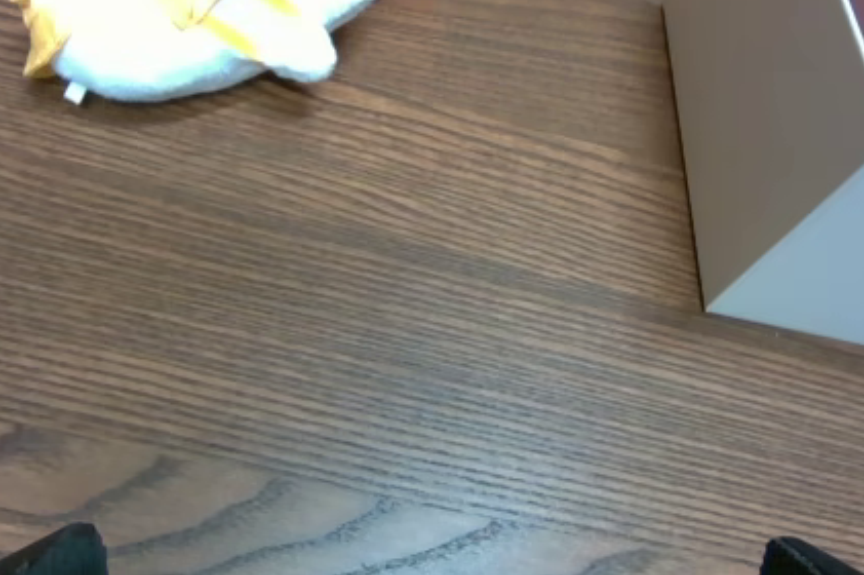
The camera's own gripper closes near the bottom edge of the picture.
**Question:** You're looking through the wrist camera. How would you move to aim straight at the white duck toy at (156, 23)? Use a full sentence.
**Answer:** To center the white duck toy at (156, 23) on the tool axis, the gripper moves 9.0 cm to the left and 6.5 cm up.

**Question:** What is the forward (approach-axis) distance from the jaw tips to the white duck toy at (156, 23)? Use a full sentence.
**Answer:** Measured along the approach axis, the fingertips are short of the white duck toy at (156, 23) by 16.3 cm.

